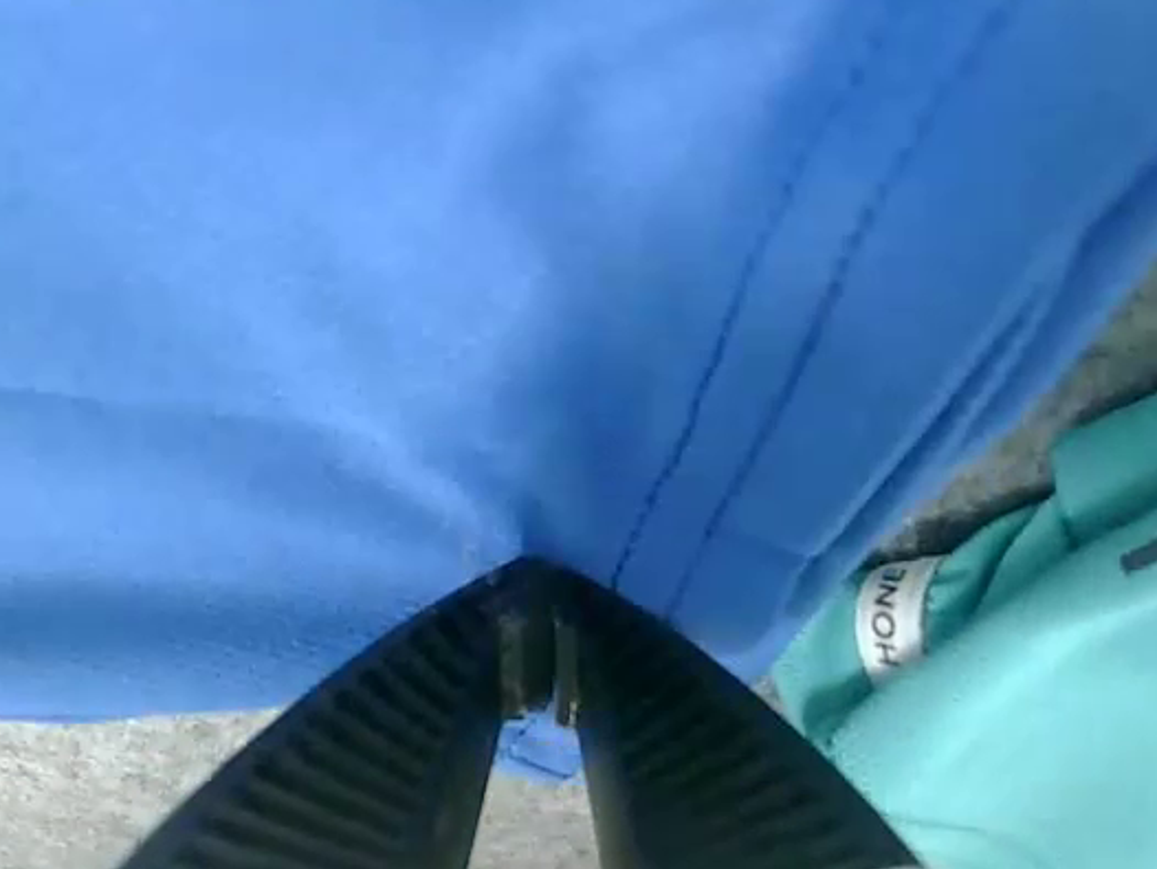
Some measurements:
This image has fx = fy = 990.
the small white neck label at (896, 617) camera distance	13.1 centimetres
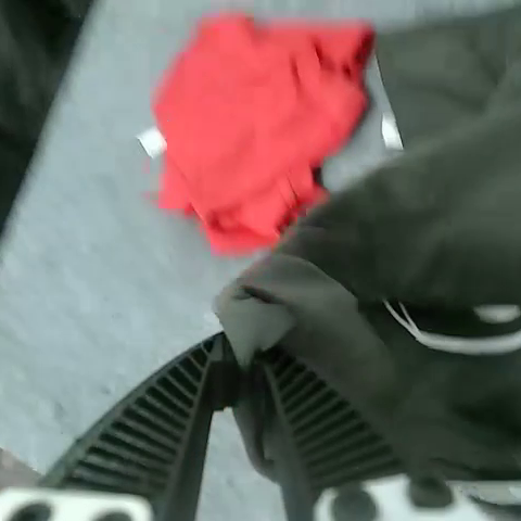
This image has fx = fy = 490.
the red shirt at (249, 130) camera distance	33.4 centimetres
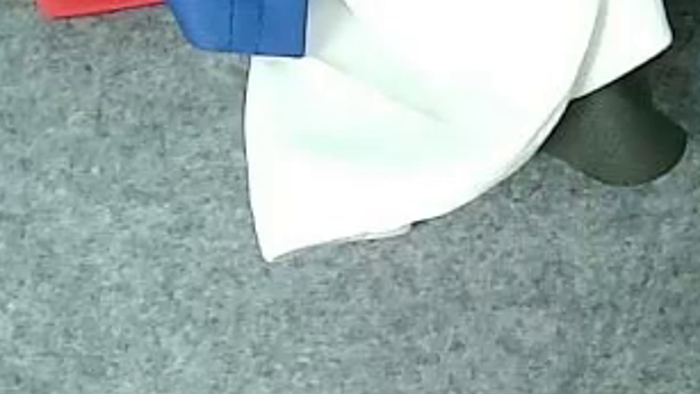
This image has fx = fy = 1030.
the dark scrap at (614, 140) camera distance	18.9 centimetres
